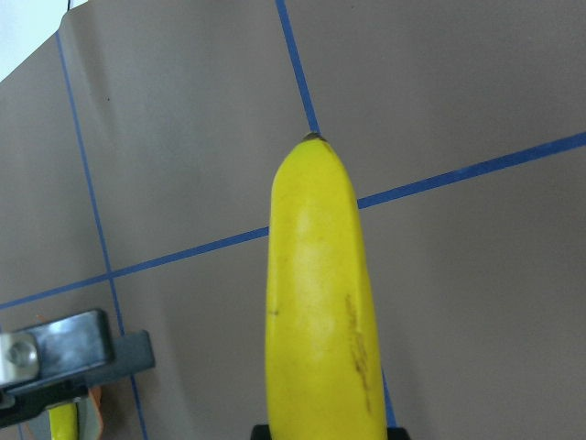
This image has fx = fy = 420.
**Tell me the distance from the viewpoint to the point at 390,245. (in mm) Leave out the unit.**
409

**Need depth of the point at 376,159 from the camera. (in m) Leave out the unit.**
0.410

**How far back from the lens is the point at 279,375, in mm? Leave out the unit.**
148

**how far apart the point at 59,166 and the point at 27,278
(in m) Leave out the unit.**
0.239

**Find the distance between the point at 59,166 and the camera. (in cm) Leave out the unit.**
69.8

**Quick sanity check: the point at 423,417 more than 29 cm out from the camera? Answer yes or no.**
Yes.

